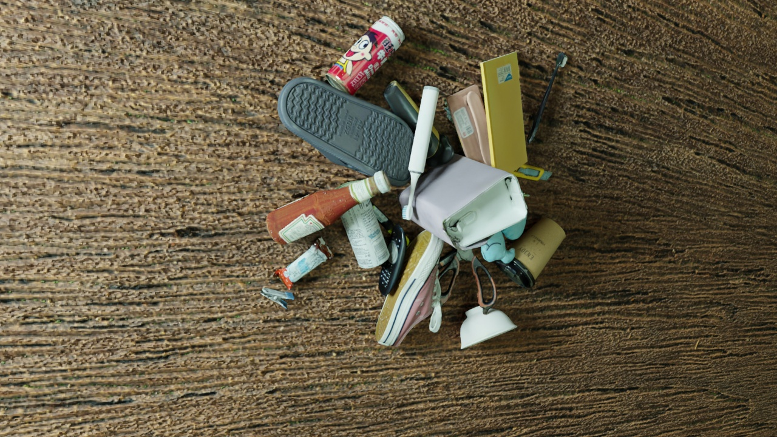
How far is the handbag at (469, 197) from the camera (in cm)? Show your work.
Opposite edges: (413, 205), (526, 205)
Real size across the line of sight ≈ 19.0 cm
Size in the image = 526 - 413 = 113 px
Focal length ≈ 560 px
Depth = focal length × real size / size in the image = 560 × 19.0 / 113 = 94.2 cm
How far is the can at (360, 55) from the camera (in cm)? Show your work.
Opposite edges: (397, 24), (335, 88)
Real size across the line of sight ≈ 14.1 cm
Size in the image = √((397 - 335)² + (88 - 24)²) = 89 px
Depth = focal length × real size / size in the image = 560 × 14.1 / 89 = 88.7 cm
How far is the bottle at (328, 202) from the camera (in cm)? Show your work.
Opposite edges: (268, 232), (388, 180)
Real size across the line of sight ≈ 20.7 cm
Size in the image = √((388 - 268)² + (232 - 180)²) = 131 px
Depth = focal length × real size / size in the image = 560 × 20.7 / 131 = 88.5 cm
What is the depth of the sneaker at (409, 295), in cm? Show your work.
Opposite edges: (438, 238), (389, 346)
Real size across the line of sight ≈ 21.6 cm
Size in the image = √((438 - 389)² + (346 - 238)²) = 119 px
Depth = focal length × real size / size in the image = 560 × 21.6 / 119 = 101.6 cm
